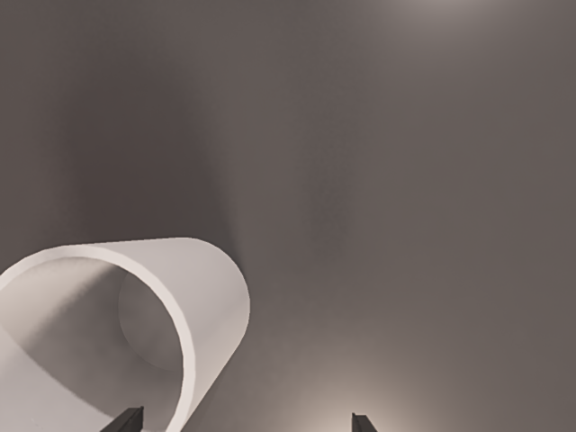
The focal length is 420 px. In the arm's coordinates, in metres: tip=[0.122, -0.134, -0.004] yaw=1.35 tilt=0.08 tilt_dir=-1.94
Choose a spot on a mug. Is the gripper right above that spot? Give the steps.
Mug: pixel (116, 333)
Spot straight below the gripper: (271, 354)
Offset right in the picture ~ -0.071 m
Offset up in the picture ~ 0.009 m
Picture right, in the arm's axes = (cos(yaw), sin(yaw)) = (cos(1.35), sin(1.35)) = (0.219, 0.976)
Picture up, in the arm's axes = (-sin(yaw), cos(yaw)) = (-0.976, 0.219)
Move = offset right * picture right + offset up * picture up = -0.071 * (0.219, 0.976) + 0.009 * (-0.976, 0.219) = (-0.024, -0.067) m
New position = tip + move = (0.122, -0.134) + (-0.024, -0.067) = (0.098, -0.201) m
Length of the move = sqrt((-0.024)**2 + (-0.067)**2) = 0.071 m
Lined up (within 0.02 m)? 0.071 >= 0.02, so no
